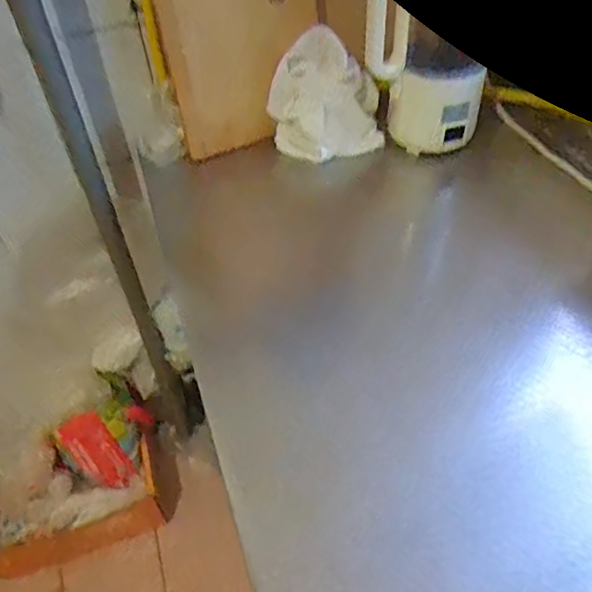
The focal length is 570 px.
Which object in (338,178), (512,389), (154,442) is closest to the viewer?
(338,178)

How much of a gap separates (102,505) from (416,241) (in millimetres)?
801

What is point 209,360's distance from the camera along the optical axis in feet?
3.869

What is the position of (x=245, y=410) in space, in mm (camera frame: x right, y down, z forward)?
(-109, 250, 1235)

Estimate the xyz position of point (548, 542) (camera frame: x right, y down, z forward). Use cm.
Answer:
(42.8, 41.8, 96.0)

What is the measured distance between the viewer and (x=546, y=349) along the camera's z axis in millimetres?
957

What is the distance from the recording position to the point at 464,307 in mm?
1007

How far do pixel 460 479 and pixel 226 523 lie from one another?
0.518 metres

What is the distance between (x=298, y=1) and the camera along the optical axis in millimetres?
824

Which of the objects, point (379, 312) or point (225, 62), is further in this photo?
point (379, 312)

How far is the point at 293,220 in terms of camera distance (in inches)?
38.59

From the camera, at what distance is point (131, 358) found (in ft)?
3.634

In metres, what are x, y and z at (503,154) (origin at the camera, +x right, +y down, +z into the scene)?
(0.305, -0.208, 0.832)

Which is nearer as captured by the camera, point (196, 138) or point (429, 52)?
point (429, 52)

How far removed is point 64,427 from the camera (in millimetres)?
1133

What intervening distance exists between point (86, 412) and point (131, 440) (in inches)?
4.31

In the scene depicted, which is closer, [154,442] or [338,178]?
[338,178]

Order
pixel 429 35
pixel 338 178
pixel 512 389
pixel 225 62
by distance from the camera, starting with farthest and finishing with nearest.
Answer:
pixel 512 389 > pixel 338 178 > pixel 225 62 > pixel 429 35

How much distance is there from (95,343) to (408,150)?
716mm

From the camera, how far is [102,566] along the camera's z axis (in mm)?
1182

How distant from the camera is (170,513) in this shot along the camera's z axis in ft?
3.955

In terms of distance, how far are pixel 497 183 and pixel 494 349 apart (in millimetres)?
305

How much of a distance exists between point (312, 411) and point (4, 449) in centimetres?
62.5
